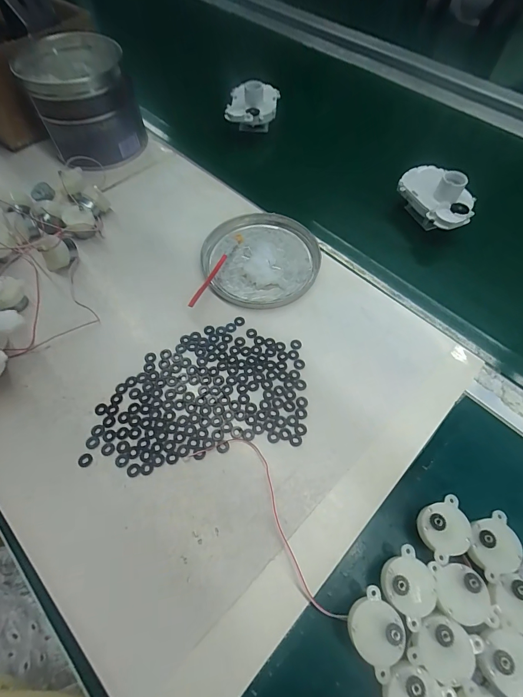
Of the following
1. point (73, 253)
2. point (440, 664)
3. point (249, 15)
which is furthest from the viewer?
point (249, 15)

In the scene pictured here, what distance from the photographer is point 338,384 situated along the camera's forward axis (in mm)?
309

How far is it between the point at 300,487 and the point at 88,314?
26.1cm

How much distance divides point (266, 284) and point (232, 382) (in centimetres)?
11.8

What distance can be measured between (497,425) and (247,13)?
899 mm

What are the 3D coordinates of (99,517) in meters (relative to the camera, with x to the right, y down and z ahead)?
(-0.122, 0.127, 0.252)

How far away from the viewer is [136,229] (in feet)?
1.352

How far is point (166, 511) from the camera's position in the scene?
0.256m

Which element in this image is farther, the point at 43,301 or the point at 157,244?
the point at 157,244

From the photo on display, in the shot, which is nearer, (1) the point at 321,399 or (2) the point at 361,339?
(1) the point at 321,399

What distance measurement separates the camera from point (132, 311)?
34.6cm

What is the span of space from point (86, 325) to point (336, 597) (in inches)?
12.35

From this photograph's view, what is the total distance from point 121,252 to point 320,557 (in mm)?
367

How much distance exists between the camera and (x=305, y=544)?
0.811 feet

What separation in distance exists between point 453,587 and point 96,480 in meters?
0.264

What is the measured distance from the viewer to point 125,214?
0.419m

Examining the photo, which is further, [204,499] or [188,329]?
[188,329]

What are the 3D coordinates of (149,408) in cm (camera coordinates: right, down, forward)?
(-9.9, 5.3, 29.6)

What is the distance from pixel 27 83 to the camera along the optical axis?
1.214ft

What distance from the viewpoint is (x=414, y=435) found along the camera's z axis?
0.943 feet

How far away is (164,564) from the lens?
239mm

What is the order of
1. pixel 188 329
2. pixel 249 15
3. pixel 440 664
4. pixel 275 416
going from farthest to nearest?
pixel 249 15 → pixel 188 329 → pixel 275 416 → pixel 440 664

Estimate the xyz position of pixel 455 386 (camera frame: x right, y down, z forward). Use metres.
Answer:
(0.179, 0.035, 0.309)
